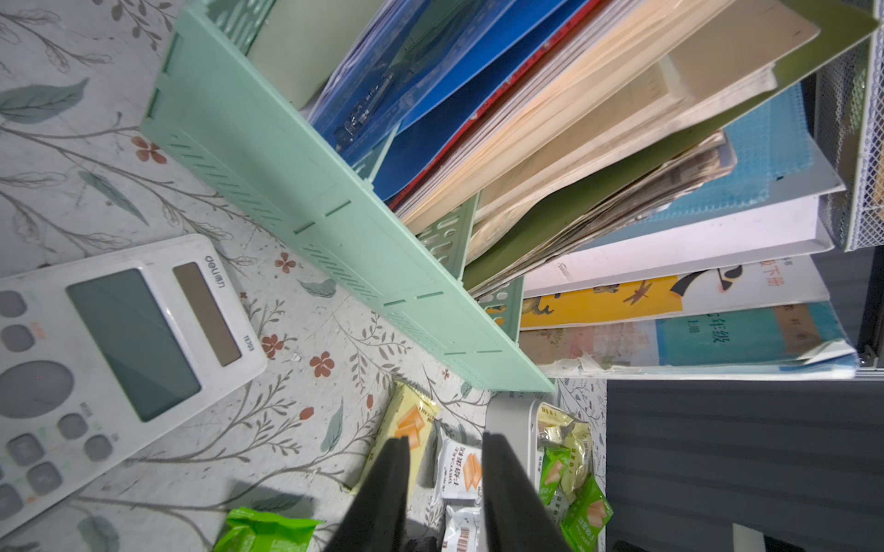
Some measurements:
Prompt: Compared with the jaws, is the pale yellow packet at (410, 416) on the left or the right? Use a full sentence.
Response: In the photo, the pale yellow packet at (410, 416) is found to the left of the gripper.

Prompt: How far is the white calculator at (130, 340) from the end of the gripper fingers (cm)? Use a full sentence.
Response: From the end effector fingertips to the white calculator it is 14.0cm.

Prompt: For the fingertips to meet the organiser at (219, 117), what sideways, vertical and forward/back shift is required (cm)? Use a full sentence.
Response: To land the fingertips on the organiser at (219, 117), translate the gripper 9.8cm left, 8.5cm up and 8.9cm forward.

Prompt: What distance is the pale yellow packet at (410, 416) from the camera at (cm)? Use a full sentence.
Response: Relative to the camera, the pale yellow packet at (410, 416) sits at a depth of 24.3cm.

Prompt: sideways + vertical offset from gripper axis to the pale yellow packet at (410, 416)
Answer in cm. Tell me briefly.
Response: It's 2.4cm left and 11.5cm down in the gripper's frame.

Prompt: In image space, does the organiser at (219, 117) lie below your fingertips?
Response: No.

